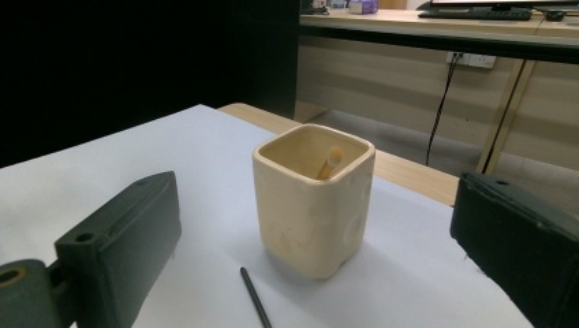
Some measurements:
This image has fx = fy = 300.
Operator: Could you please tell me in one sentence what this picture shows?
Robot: A cream, square-sided cup with a light-coloured stick inside stands on a white surface between two dark gripper fingers, with a thin black stick-like object lying in front of it.
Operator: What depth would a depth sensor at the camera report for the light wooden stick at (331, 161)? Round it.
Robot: 19 centimetres or so.
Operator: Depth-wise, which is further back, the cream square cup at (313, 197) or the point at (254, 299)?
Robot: The point at (254, 299) sits farther back.
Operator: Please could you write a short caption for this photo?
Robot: A cream cup waits between a gripper's dark fingers.
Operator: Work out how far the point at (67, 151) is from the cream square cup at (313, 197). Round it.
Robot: Close to 48 centimetres.
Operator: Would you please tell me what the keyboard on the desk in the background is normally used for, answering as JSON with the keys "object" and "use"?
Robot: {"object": "keyboard", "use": "typing text and commands into a computer"}
